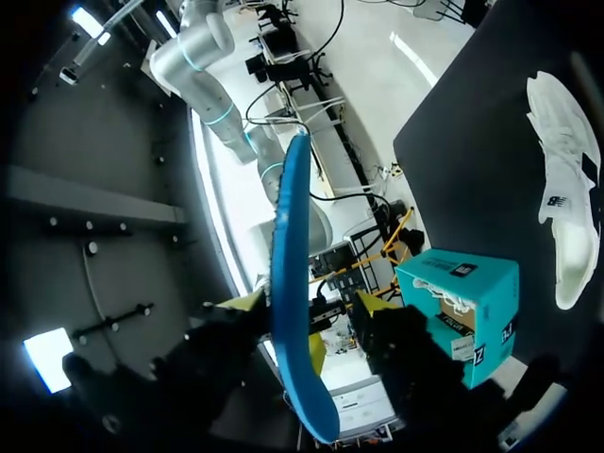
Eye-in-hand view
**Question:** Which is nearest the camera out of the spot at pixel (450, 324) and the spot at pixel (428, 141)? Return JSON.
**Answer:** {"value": "spot at pixel (428, 141)"}

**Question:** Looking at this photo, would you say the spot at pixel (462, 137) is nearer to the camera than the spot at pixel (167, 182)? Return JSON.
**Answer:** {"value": true}

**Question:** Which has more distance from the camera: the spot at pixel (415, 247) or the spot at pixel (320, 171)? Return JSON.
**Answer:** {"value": "spot at pixel (320, 171)"}

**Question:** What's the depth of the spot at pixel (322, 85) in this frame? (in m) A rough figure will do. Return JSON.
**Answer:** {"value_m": 2.9}

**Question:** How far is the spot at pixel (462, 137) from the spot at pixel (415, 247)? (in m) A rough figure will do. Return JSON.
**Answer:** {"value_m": 2.1}

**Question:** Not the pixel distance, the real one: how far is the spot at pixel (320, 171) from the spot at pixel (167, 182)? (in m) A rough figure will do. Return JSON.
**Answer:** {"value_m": 2.7}

